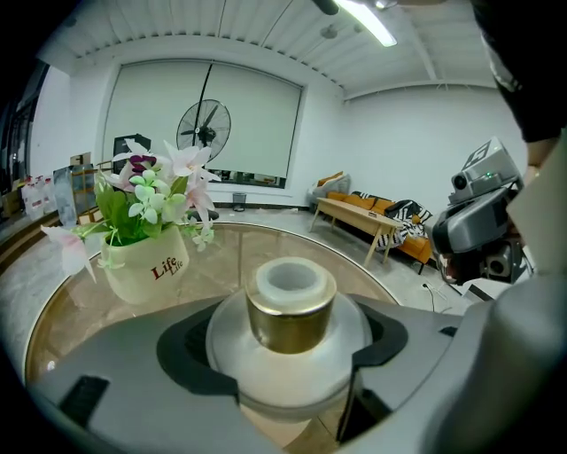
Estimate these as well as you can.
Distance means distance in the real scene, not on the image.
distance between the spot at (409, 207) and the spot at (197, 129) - 9.1 feet
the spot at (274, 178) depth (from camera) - 9.0 feet
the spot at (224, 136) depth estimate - 4.1 feet
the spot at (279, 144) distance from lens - 7.7 feet
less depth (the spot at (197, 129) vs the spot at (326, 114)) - The spot at (197, 129)
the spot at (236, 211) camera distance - 7.0 feet
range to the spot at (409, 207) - 4.6 feet
